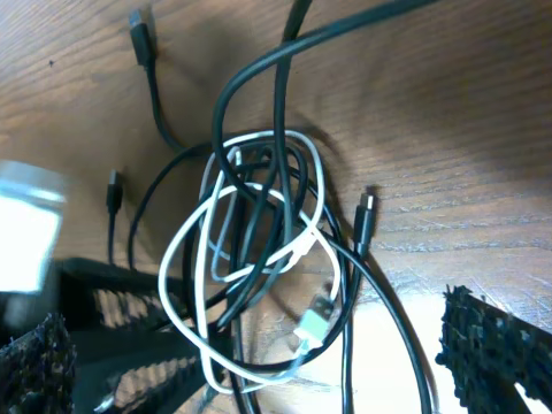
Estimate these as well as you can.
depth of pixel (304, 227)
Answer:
Depth: 208 millimetres.
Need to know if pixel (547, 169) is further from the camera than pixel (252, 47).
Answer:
no
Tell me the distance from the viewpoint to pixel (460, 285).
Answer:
I'd estimate 177 millimetres.
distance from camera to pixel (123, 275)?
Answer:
I'd estimate 201 millimetres.
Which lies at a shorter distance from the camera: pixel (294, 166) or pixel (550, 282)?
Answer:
Pixel (550, 282), I think.
